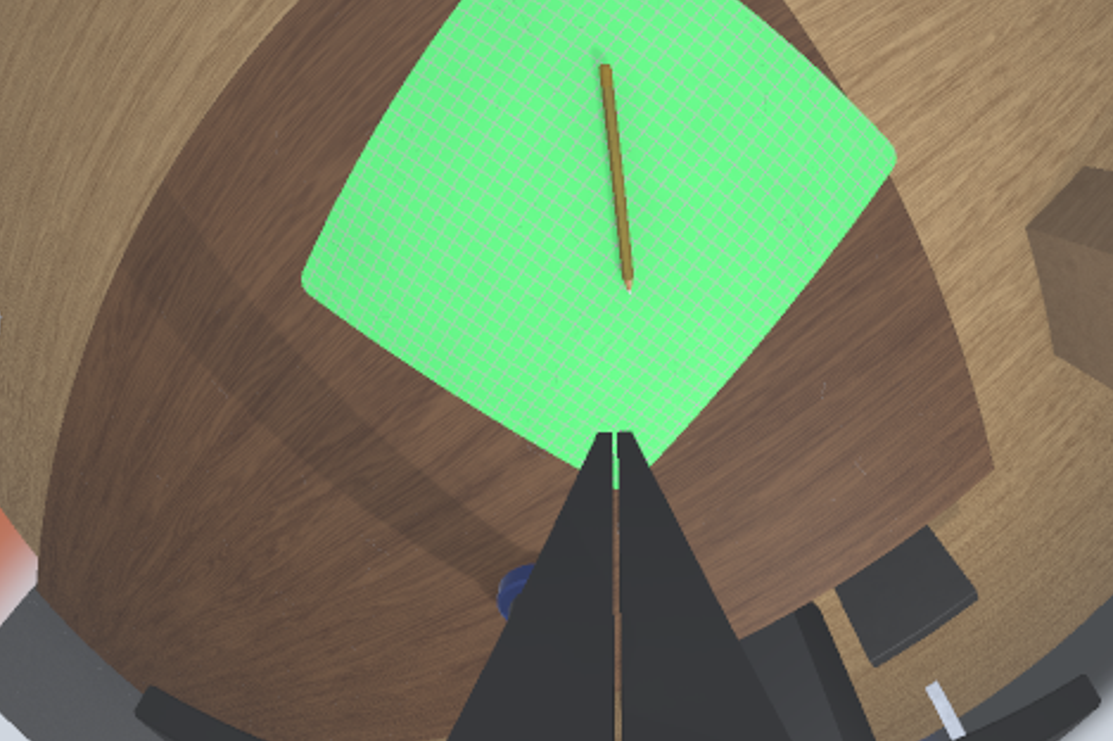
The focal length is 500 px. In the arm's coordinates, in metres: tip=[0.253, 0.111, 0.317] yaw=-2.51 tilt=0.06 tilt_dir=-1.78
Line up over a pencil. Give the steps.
Pencil: pixel (618, 174)
Spot straight below the gripper: (596, 242)
Gap right in the picture ≈ 0.014 m
Gap up in the picture ≈ 0.044 m
Picture right, in the arm's axes = (cos(yaw), sin(yaw)) = (cos(-2.51), sin(-2.51)) = (-0.807, -0.590)
Picture up, in the arm's axes = (-sin(yaw), cos(yaw)) = (0.590, -0.807)
Move = gap right * picture right + gap up * picture up = 0.014 * (-0.807, -0.590) + 0.044 * (0.590, -0.807) = (0.015, -0.044) m
Goal = tip + move = (0.253, 0.111) + (0.015, -0.044) = (0.268, 0.067) m
Length of the move = sqrt(0.015^2 + (-0.044)^2) = 0.046 m
Lined up to begin with (within 0.02 m)? 0.046 >= 0.02, so no
